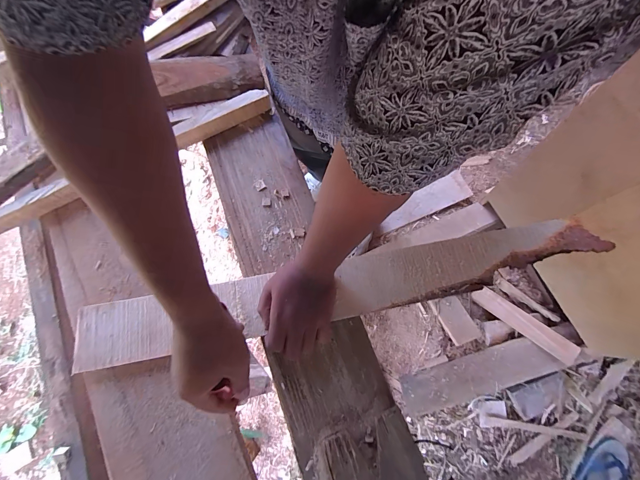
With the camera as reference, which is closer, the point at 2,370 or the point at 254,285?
the point at 254,285

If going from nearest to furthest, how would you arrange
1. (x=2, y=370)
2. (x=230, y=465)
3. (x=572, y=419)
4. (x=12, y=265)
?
(x=230, y=465), (x=572, y=419), (x=2, y=370), (x=12, y=265)

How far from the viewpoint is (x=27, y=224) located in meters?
0.527

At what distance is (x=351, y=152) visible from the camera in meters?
0.241

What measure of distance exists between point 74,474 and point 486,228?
126.0 centimetres

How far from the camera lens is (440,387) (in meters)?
1.042

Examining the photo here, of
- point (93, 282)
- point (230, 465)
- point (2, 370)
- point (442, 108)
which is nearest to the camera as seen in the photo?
point (442, 108)

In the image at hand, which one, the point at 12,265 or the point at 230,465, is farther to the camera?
the point at 12,265

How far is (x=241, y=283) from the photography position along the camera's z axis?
471 millimetres

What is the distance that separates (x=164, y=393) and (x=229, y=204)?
1.003 feet

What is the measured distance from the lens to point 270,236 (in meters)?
0.511

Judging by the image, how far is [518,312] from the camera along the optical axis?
1115mm

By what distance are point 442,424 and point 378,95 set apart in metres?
1.250

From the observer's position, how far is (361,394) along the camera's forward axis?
0.445m

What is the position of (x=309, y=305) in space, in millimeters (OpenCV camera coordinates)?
(-15, 92, 427)

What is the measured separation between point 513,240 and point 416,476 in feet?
1.254

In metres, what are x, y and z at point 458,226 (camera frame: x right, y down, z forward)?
(0.555, -0.055, 1.191)

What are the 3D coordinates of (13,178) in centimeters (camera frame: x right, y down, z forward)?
(-51.5, -10.4, 50.7)

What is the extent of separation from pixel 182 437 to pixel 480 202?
1192 mm

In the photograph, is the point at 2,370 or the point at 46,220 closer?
the point at 46,220

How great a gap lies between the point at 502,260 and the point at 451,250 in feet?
0.288

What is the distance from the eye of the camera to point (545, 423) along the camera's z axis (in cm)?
106.5

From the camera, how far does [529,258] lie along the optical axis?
19.42 inches
